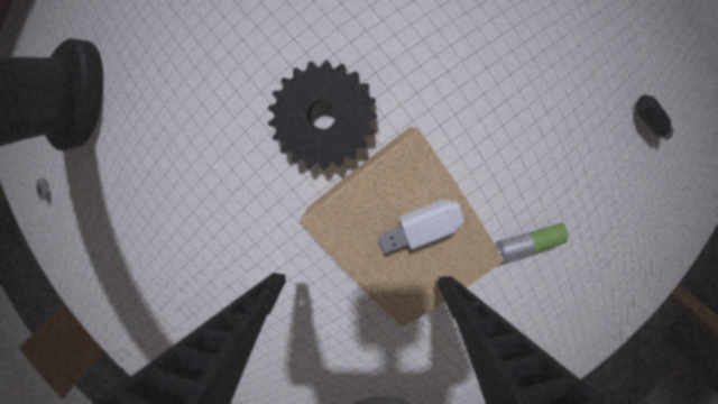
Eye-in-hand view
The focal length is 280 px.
Check whether the distance from the camera to the nut located at (45, 189) exceeds 0.07 meters.

yes

What is the depth value of the box located at (380, 211), in meters?

Somewhere near 0.129 meters.

depth from camera for the battery located at (532, 242)
In meters, please.

That's 0.145 meters.

what depth is pixel (517, 25) at
In meters, please.

It's roughly 0.119 meters from the lens.

Estimate the true distance between the gear located at (298, 115) and the battery located at (532, 242). In meters, please.

Roughly 0.151 meters in a straight line.

